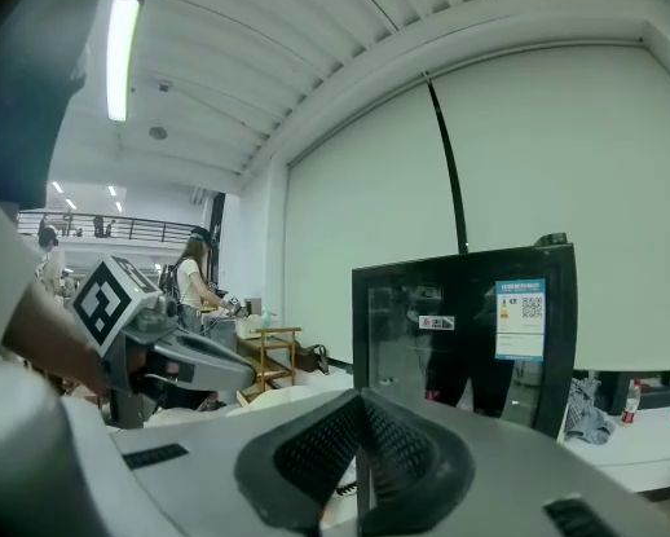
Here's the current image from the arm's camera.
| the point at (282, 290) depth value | 1.995 m |
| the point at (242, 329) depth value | 1.452 m |
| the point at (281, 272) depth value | 2.013 m |
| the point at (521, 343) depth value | 0.168 m |
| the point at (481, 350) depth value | 0.207 m |
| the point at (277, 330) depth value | 1.324 m |
